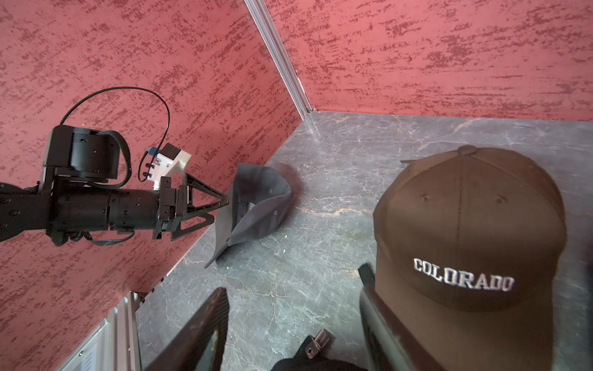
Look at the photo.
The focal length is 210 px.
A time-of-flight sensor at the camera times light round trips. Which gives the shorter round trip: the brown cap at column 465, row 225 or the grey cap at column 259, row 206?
the brown cap

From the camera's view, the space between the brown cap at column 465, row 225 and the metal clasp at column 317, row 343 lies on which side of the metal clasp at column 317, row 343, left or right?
right

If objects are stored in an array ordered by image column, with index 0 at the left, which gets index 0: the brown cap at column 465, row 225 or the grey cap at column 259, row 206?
the grey cap

